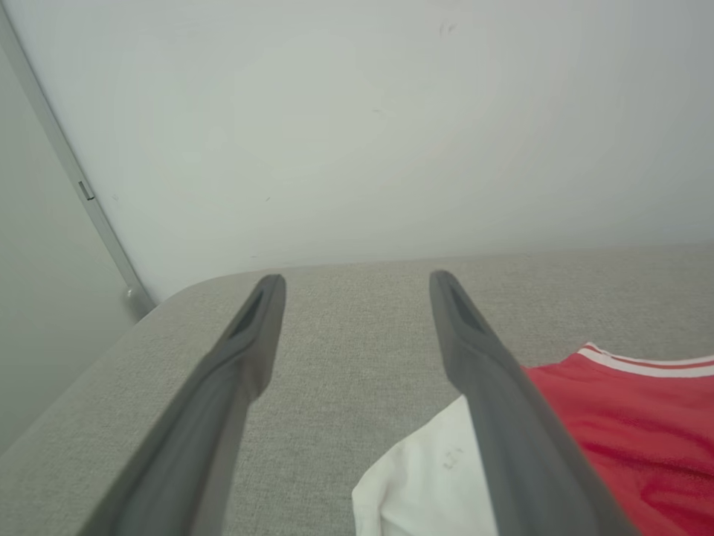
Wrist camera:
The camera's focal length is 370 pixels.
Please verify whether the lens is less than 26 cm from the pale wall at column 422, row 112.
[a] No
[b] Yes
a
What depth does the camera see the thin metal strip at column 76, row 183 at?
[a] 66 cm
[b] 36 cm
a
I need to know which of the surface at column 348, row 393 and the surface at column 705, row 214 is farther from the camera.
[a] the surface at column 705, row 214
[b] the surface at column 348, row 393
a
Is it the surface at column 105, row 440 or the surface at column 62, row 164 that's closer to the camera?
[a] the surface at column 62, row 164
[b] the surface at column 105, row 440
b
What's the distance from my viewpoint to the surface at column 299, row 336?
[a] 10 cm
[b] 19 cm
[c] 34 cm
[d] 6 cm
c
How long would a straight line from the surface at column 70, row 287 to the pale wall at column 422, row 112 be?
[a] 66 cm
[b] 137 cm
a
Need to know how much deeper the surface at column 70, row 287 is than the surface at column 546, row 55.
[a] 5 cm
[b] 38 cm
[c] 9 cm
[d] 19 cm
d
